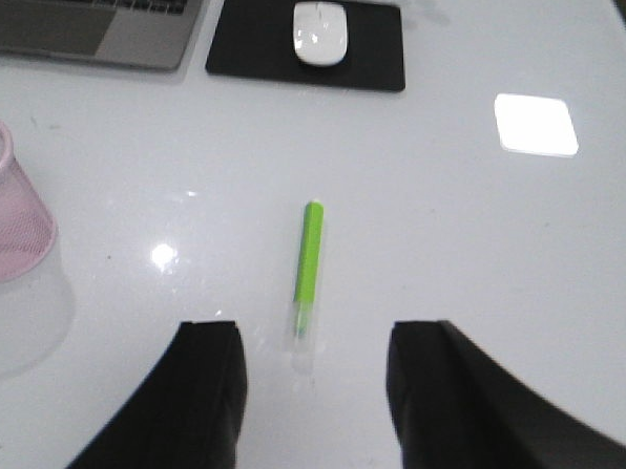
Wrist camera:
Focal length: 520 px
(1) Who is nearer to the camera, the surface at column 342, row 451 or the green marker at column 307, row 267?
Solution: surface at column 342, row 451
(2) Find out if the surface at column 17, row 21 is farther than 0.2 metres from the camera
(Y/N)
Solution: Y.
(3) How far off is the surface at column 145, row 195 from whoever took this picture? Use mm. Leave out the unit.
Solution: 435
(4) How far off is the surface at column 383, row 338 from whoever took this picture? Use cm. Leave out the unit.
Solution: 38.2
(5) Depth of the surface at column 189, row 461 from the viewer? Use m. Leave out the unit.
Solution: 0.074
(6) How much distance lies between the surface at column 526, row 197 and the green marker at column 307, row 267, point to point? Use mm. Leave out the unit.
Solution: 214
